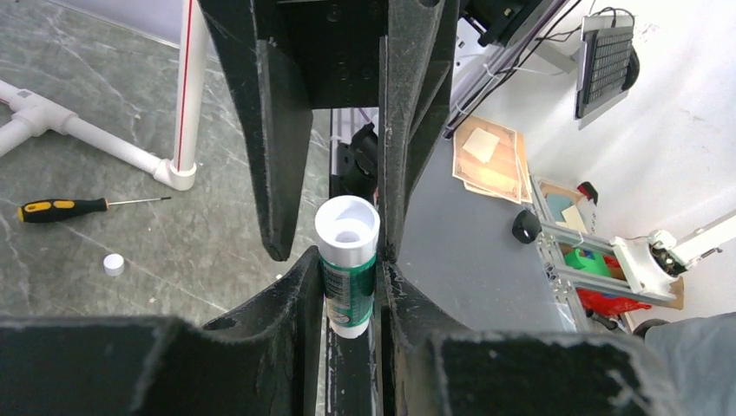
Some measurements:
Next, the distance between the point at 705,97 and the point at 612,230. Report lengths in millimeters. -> 724 mm
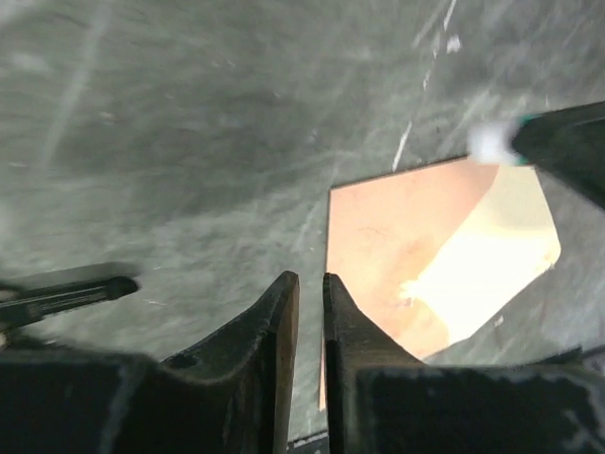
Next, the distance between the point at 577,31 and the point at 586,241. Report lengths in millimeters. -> 200 mm
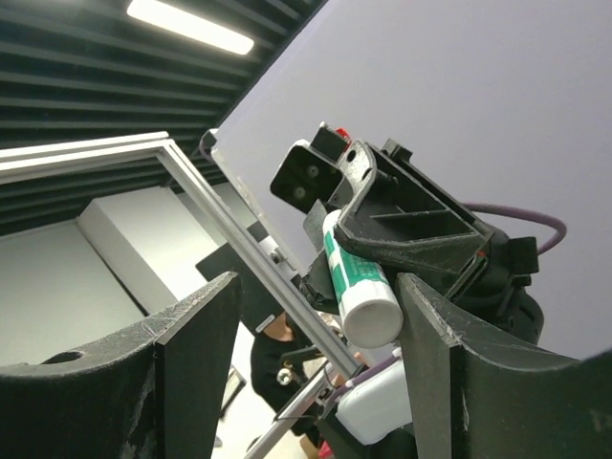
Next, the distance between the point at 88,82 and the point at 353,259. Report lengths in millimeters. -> 2737 mm
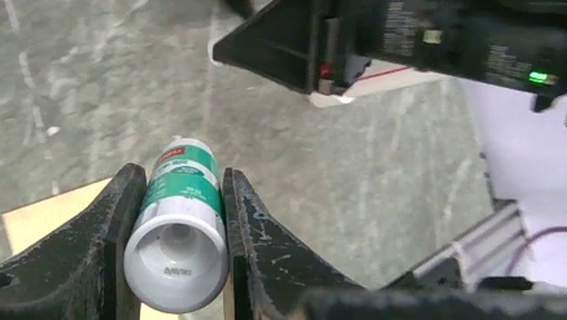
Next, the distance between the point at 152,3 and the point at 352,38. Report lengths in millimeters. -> 227 mm
